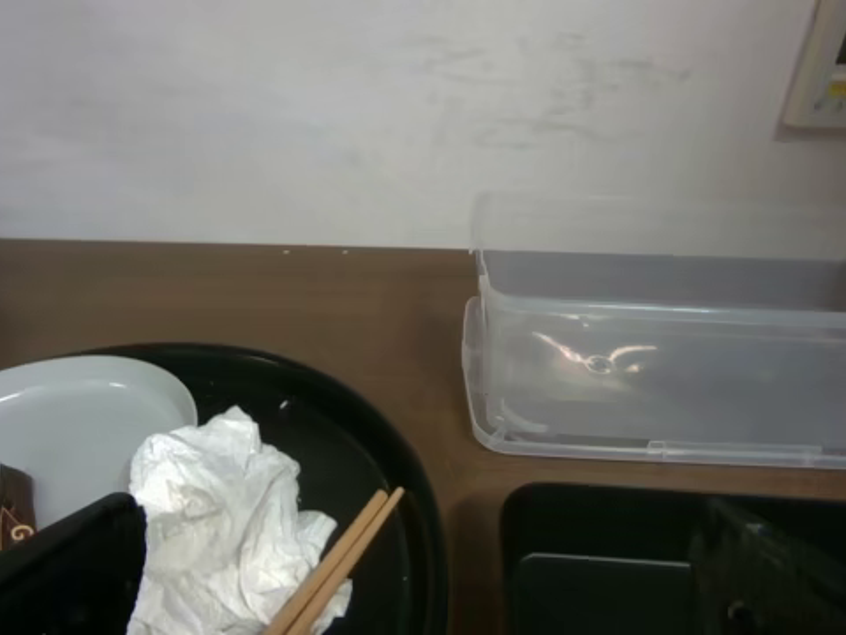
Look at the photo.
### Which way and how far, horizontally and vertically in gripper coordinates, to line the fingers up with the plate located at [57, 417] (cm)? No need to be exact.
left: 23 cm, then down: 14 cm

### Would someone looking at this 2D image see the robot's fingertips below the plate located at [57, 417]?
yes

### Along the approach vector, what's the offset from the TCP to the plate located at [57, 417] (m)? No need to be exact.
0.23 m

